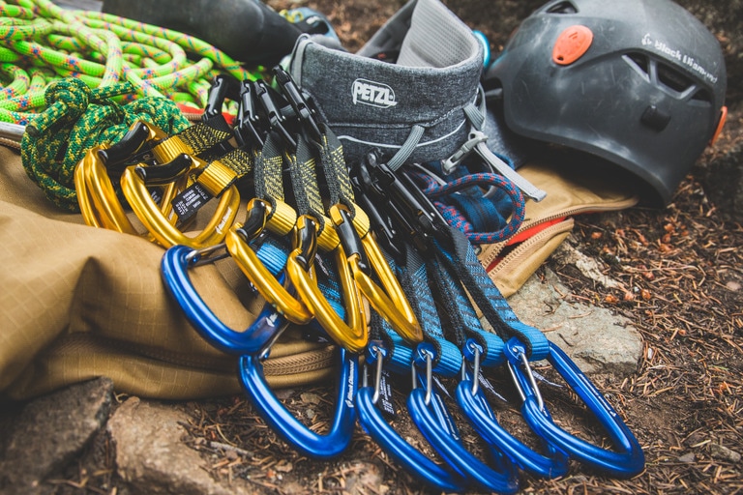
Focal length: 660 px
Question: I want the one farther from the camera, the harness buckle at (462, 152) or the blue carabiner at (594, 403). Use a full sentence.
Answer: Measured from the camera, the farther of the harness buckle at (462, 152) and the blue carabiner at (594, 403) is the harness buckle.

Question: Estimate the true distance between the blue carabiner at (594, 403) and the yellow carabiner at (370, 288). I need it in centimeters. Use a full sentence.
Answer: In the real scene, the blue carabiner at (594, 403) and the yellow carabiner at (370, 288) are separated by 14.2 cm, point to point.

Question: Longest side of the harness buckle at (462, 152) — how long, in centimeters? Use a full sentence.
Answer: The estimated length of the harness buckle at (462, 152) is 4.4 cm.

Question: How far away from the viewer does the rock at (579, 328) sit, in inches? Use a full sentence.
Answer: The rock at (579, 328) has a depth from the camera of 18.5 in.

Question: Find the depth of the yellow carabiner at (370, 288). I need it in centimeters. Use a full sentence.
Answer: The yellow carabiner at (370, 288) has a depth from the camera of 36.7 cm.

